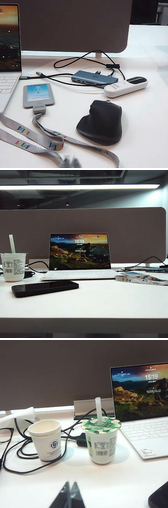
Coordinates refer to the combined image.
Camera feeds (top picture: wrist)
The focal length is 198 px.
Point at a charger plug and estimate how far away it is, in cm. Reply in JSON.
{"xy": [38, 73], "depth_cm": 58.1}
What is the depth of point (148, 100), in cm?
46.9
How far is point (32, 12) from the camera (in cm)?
66.9
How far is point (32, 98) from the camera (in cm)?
45.8
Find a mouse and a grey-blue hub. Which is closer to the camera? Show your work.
Mouse: pixel (101, 121), depth ≈ 34.2 cm
Grey-blue hub: pixel (94, 78), depth ≈ 53.7 cm
Compare the depths: 34.2 < 53.7
Closer to the camera: mouse
